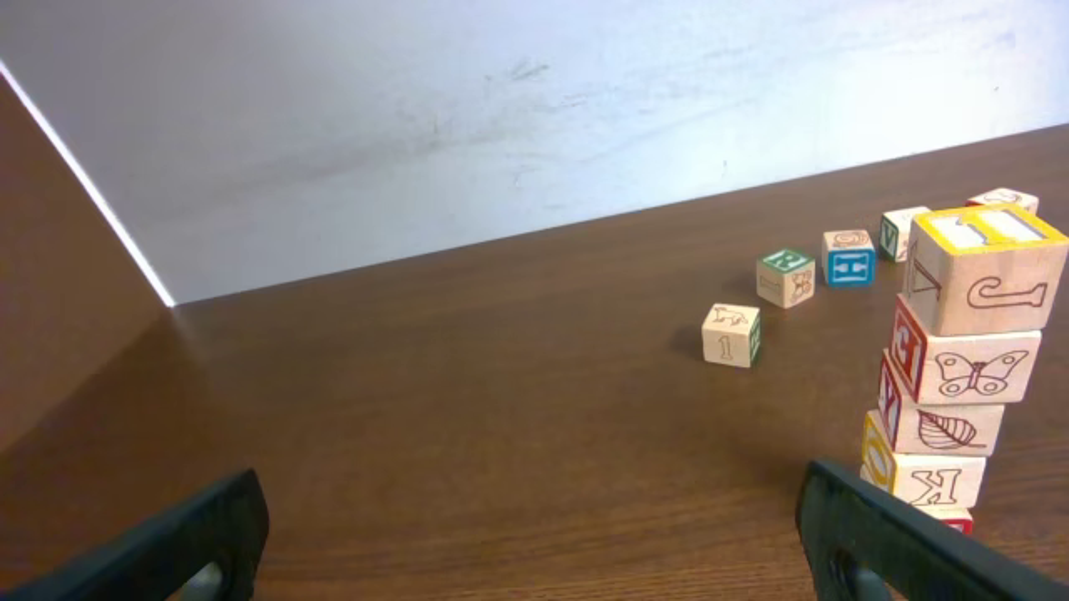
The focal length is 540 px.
(1) Quick check: width of the cube at pixel x=732, y=323? Round it. Use a full sentence.
Solution: The cube at pixel x=732, y=323 is approximately 4 centimetres in width.
(2) Between the block at pixel x=986, y=261 and the cube at pixel x=732, y=323, which is further from where the shot was taken? Use a full sentence.
Solution: Comparing the cube at pixel x=732, y=323 with the block at pixel x=986, y=261, the object at greater depth is the cube.
(3) If you measured straight from the block at pixel x=986, y=261 to the cube at pixel x=732, y=323 with a ruler, what would you get? Round it. Use a full sentence.
Solution: The actual distance between the block at pixel x=986, y=261 and the cube at pixel x=732, y=323 is close to 20 centimetres.
